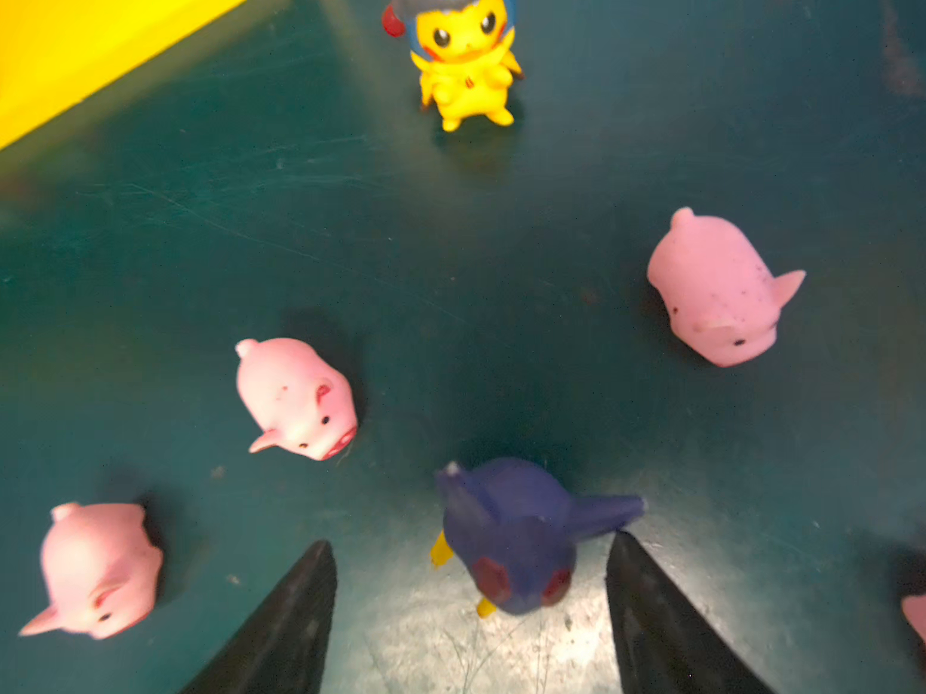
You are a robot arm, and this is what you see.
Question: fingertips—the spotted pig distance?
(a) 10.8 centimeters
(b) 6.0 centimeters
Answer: (a)

